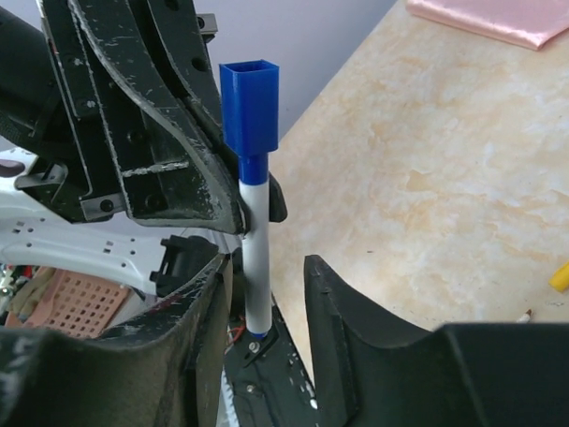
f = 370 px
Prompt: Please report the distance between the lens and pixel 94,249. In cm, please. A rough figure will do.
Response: Looks like 44cm.

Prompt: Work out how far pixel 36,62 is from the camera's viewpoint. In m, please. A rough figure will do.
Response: The camera is 0.19m from pixel 36,62.

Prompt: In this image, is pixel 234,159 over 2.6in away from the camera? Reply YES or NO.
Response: YES

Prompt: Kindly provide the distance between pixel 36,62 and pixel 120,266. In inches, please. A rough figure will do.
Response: Roughly 12in.

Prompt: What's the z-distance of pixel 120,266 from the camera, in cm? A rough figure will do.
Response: 44cm from the camera.

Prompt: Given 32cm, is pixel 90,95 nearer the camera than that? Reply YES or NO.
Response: YES

